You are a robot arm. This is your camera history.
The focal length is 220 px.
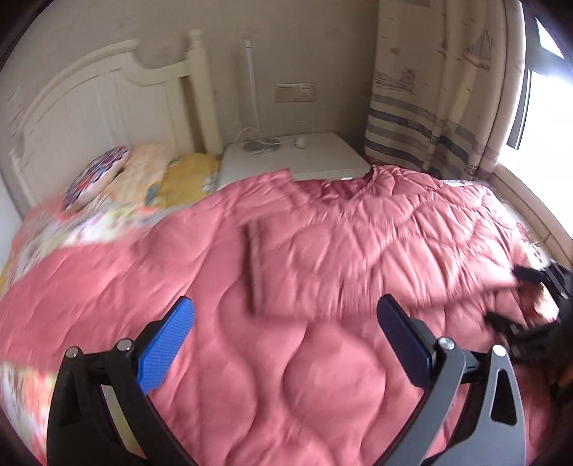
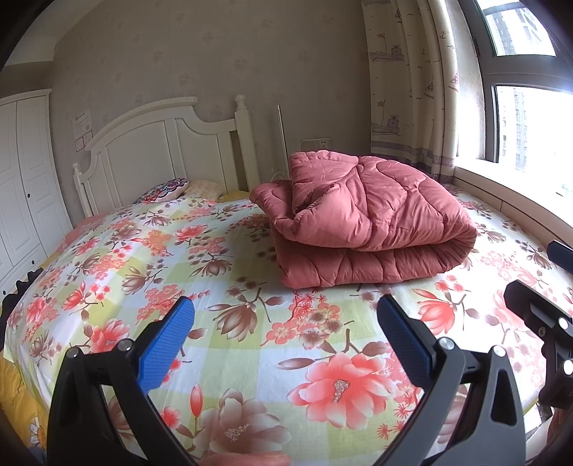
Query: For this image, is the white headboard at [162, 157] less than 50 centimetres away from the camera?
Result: No
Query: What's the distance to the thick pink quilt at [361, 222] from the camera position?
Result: 20.7 centimetres
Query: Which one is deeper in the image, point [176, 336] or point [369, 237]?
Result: Point [369, 237]
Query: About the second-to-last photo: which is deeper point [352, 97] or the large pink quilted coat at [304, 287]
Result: Point [352, 97]
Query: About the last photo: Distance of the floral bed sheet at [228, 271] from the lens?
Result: 32.2 centimetres
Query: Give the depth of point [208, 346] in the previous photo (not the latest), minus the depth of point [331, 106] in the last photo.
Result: -91.1 centimetres
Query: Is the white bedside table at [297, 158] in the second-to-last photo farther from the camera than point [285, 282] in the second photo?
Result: Yes
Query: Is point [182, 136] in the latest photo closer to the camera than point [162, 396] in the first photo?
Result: No
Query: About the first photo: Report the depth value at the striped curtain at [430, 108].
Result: 49.8 centimetres
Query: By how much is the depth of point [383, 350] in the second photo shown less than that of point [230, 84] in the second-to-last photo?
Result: 56.6 centimetres
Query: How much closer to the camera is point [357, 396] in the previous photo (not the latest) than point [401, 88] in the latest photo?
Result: 58.2 centimetres
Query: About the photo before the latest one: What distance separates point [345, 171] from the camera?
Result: 68.2 centimetres
